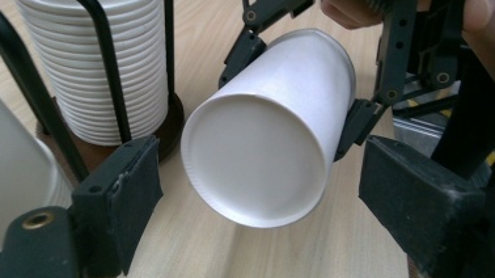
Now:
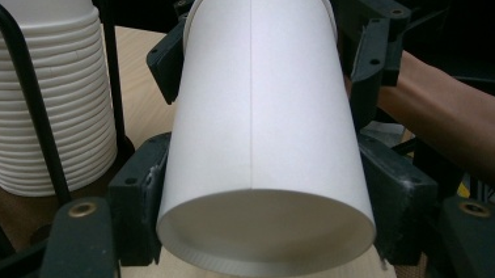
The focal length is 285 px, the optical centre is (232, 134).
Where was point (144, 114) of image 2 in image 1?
[188, 69]
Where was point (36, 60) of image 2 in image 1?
[114, 36]
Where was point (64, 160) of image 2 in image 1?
[130, 118]
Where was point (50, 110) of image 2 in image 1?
[122, 78]
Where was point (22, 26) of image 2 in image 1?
[104, 7]
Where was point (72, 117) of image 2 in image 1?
[138, 83]
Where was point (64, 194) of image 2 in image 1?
hidden
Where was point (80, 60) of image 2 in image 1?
[146, 33]
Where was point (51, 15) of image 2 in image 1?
out of view
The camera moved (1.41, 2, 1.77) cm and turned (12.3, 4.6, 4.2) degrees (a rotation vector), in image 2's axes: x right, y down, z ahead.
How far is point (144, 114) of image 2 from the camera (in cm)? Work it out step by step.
Same point in image 1: (188, 69)
Lens distortion: small
Without the rotation = (188, 69) rotated by (-12.3, -4.6, -4.2) degrees = (163, 135)
Parallax in y = 135 - 114 = 21 px
Pixels from centre = 135 - 134 = 1 px
Depth = (focal length × move down - pixels from centre × move ahead) / parallax = (285 × 2 - 1 × 1.77) / 21 = (570 - 1.77) / 21 = 568.23 / 21 = 27.1 cm
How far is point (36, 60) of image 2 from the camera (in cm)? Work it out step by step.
Same point in image 1: (114, 36)
Lens distortion: small
Without the rotation = (114, 36) rotated by (-12.3, -4.6, -4.2) degrees = (88, 108)
Parallax in x = 88 - 36 = 52 px
Pixels from centre = 88 - 232 = -144 px
Depth = (focal length × move right - pixels from centre × move ahead) / parallax = (285 × 1.41 - (-144) × 1.77) / 52 = (401.85 - (-254.88)) / 52 = 656.73 / 52 = 12.6 cm
